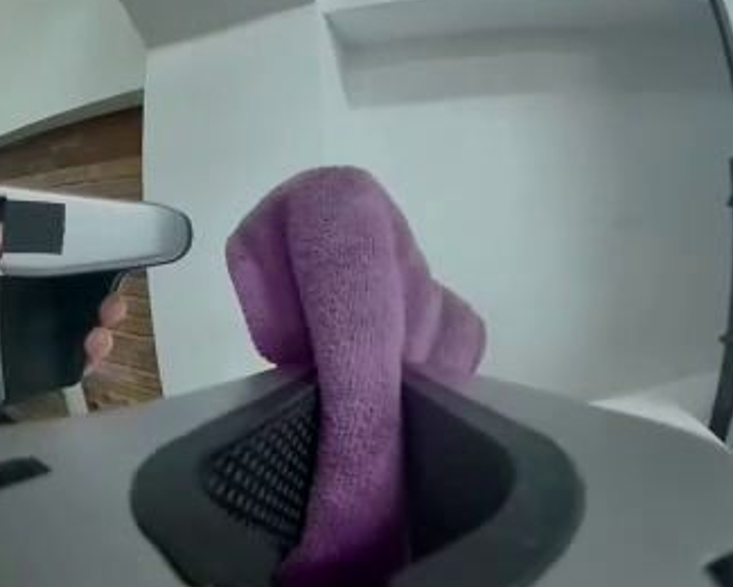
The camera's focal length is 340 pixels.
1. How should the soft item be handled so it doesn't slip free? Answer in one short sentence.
Keep the gripper firmly closed on the fabric and move it slowly so it doesn't slip out.
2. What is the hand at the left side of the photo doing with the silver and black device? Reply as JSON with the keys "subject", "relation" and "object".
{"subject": "hand", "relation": "holding", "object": "silver and black device"}
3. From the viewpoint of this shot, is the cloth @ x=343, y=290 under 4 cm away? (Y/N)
N.
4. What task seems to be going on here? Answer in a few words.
Holding up a purple cloth with a gripper
